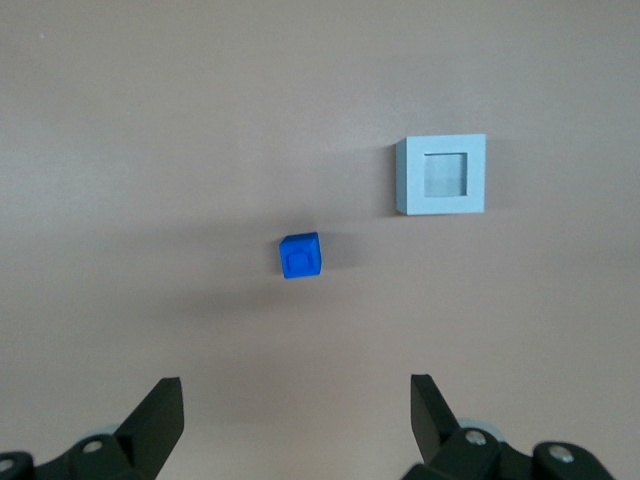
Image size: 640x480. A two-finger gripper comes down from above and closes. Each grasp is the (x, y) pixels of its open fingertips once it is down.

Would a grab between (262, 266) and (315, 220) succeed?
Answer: No

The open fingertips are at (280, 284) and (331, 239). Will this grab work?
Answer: Yes

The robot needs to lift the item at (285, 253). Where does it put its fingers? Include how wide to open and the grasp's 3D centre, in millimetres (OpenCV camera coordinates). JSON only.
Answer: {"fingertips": [[275, 259], [326, 253]], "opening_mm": 67, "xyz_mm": [-30, 20, 493]}

